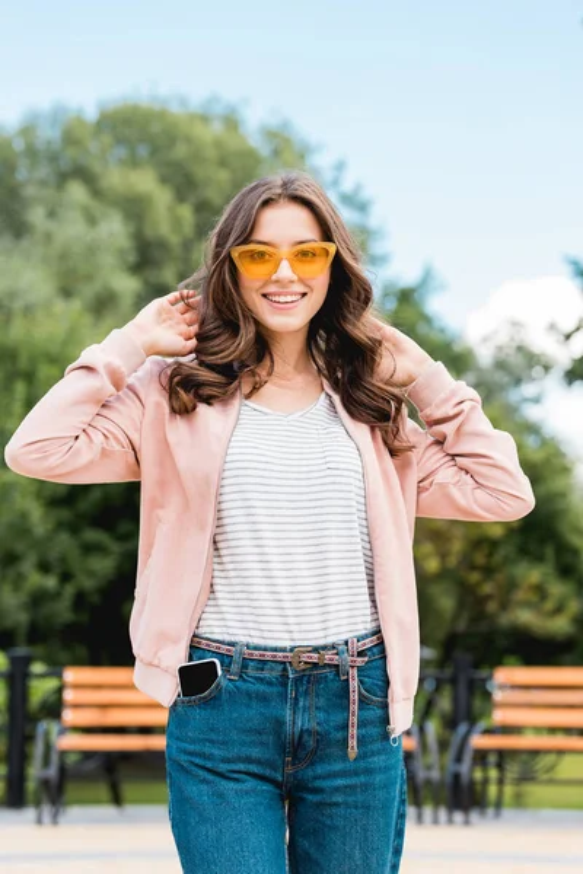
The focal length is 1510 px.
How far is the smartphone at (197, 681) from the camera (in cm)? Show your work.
Edges: (178, 673), (221, 673)
Real size across the line of sight ~ 7.8 cm
Size in pixels = 221 - 178 = 43 px
Depth = focal length * real size / size in pixels = 1510 * 7.8 / 43 = 273.9 cm
